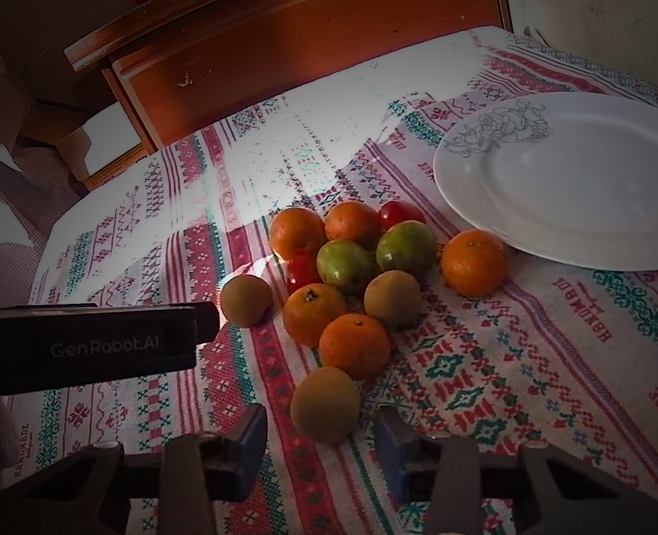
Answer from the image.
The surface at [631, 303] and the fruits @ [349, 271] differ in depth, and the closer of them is the surface at [631, 303].
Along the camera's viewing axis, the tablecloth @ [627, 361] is 150 mm out.
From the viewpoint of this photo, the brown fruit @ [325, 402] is 164 mm away.
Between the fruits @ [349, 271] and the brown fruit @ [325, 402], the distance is 72 mm.
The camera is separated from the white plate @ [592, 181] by 233 mm.
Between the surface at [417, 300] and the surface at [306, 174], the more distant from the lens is the surface at [306, 174].
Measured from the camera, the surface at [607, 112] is 274 mm away.
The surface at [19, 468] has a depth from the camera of 201 mm.
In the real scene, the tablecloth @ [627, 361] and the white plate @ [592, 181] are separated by 127 mm, point to point.
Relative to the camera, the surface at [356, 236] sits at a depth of 236 mm.
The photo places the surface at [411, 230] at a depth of 216 mm.
